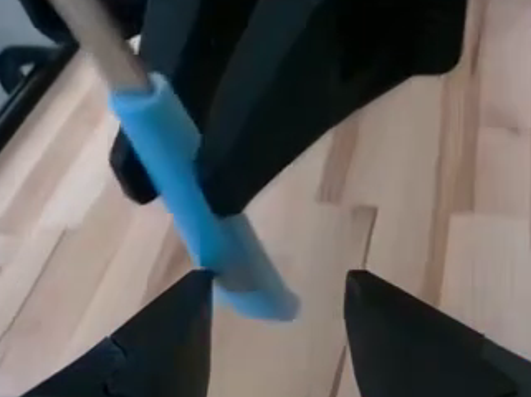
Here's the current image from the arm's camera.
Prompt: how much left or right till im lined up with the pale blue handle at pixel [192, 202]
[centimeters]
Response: left by 1.7

